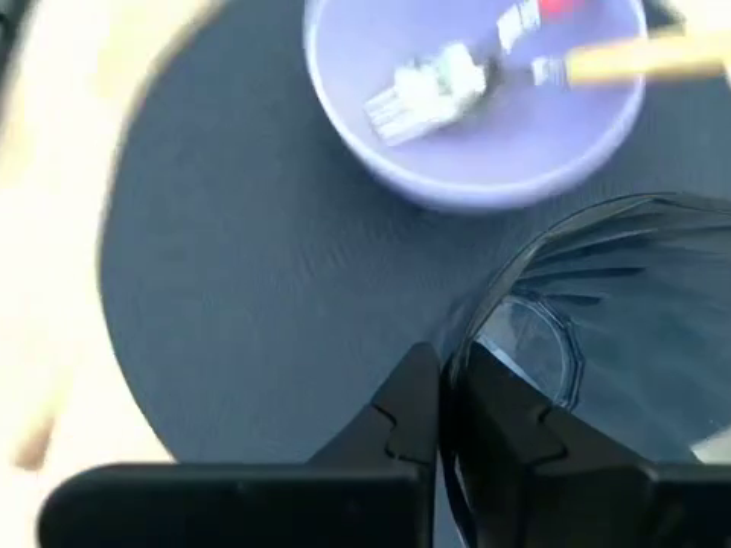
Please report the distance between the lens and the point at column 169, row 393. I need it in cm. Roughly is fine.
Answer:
Roughly 26 centimeters
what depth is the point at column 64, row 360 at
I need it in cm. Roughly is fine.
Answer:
Roughly 27 centimeters
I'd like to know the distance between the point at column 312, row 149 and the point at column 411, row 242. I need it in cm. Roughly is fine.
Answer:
Roughly 8 centimeters
